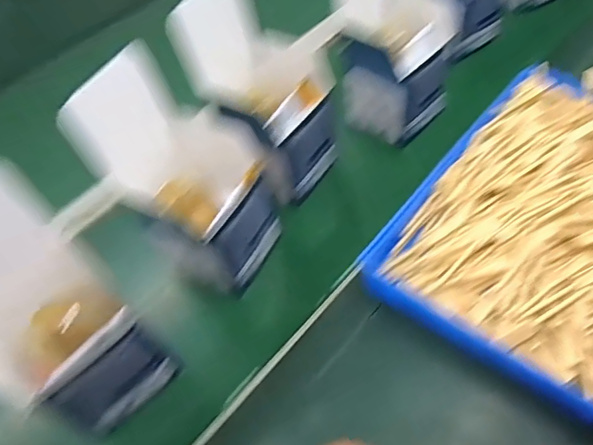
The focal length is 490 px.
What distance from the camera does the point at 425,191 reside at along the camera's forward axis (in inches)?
18.11

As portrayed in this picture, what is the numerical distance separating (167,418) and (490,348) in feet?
1.06

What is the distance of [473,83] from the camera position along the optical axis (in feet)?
2.25

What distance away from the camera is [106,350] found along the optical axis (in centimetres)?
35.3

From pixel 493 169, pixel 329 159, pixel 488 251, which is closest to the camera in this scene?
pixel 488 251

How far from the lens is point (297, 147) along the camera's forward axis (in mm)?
474

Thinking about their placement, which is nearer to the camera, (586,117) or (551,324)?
(551,324)

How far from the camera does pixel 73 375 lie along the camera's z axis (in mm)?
338

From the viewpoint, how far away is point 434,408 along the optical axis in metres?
0.36

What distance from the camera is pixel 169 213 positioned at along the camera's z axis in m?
0.39

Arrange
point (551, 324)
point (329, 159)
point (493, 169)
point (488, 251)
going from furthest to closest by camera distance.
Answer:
point (329, 159), point (493, 169), point (488, 251), point (551, 324)

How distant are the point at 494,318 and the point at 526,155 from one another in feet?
0.57

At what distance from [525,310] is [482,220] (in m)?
0.10

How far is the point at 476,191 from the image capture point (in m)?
0.45

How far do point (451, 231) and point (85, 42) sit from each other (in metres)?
0.67

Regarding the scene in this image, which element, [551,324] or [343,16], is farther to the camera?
[343,16]

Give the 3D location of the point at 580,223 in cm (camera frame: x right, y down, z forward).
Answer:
(24.2, 0.0, 39.0)

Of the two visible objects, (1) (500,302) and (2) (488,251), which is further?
(2) (488,251)

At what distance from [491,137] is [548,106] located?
0.221 feet

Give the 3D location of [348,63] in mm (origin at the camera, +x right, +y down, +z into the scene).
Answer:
(59, -168, 536)

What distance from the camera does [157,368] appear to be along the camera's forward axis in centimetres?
39.0

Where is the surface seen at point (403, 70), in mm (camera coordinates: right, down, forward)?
(107, -147, 482)

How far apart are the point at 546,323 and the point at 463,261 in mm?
85
